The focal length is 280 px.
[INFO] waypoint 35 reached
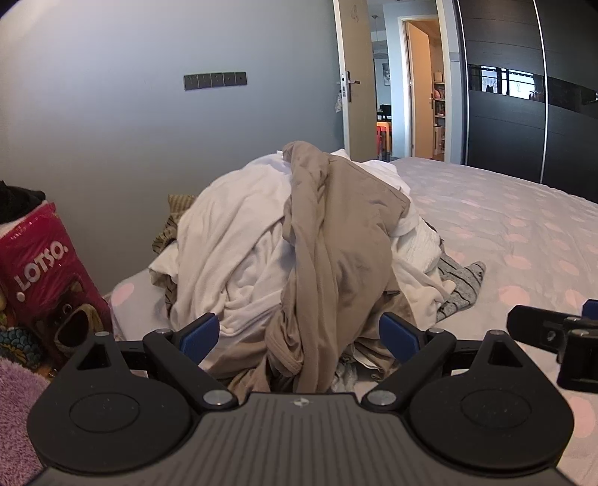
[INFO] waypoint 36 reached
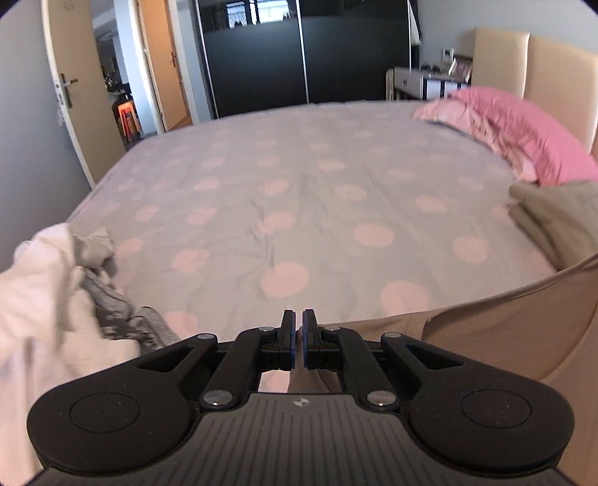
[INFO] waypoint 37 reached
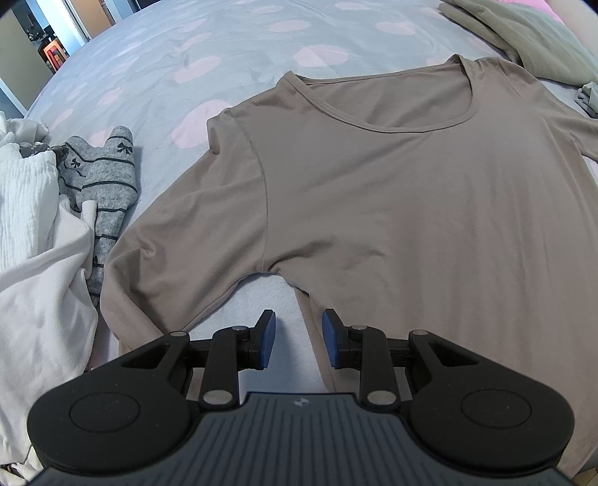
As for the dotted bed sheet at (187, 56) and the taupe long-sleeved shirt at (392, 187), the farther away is the dotted bed sheet.
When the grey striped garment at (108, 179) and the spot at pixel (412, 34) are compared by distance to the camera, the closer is the grey striped garment at (108, 179).
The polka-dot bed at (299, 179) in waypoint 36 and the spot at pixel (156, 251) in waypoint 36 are 14.2 in apart.
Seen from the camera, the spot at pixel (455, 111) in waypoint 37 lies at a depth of 9.5 in.
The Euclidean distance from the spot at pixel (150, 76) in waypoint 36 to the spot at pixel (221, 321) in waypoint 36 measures 128.4 in.
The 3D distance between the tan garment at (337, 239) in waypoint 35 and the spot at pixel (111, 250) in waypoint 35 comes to 44.6 in.
